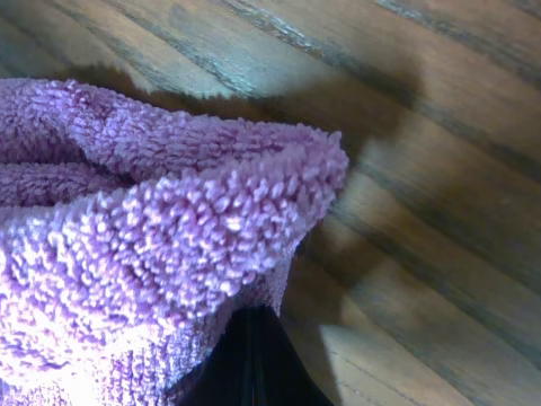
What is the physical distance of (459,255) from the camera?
3.03 inches

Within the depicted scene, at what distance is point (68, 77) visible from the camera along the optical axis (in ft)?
0.31

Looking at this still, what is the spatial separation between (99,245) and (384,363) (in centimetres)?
7.5

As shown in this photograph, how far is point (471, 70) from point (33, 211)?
3.36 inches

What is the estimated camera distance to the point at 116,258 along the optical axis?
0.217ft

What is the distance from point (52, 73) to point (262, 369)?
0.09m

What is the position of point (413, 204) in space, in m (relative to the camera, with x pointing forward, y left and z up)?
(0.076, -0.029, 0.000)

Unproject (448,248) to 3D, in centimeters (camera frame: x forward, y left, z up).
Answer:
(7.7, -3.6, -0.9)

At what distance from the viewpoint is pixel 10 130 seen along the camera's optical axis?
0.09 metres

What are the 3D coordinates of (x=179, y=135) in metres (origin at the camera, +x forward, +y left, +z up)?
(0.078, 0.020, 0.014)

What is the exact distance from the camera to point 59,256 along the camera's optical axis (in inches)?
2.59

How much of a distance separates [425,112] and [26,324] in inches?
3.48

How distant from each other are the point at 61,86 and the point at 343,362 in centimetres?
10.1

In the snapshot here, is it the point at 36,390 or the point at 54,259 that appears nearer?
the point at 54,259

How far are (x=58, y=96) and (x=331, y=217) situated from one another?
0.233 ft

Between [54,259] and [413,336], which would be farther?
[413,336]

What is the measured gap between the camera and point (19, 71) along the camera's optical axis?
101 millimetres

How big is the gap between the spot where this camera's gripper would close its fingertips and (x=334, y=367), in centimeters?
2.7

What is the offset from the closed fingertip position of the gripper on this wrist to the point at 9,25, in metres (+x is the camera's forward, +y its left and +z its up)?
(0.001, 0.066, 0.083)

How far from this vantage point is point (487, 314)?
80mm

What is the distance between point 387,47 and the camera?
0.07 metres

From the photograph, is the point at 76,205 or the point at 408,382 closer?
the point at 76,205

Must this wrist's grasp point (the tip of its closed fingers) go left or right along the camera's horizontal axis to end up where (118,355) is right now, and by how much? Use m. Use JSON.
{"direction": "left", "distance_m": 0.029}

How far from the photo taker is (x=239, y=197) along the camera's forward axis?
0.212ft
